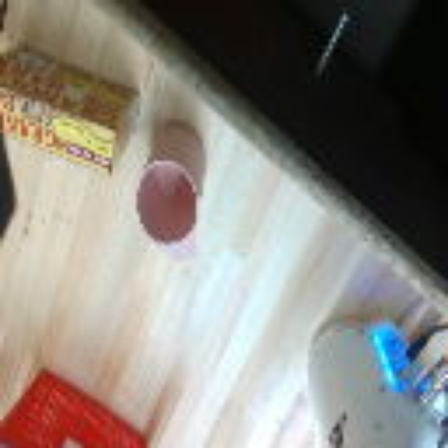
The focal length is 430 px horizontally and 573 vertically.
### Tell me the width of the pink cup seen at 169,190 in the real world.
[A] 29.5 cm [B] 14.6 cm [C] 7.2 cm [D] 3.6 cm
[C] 7.2 cm

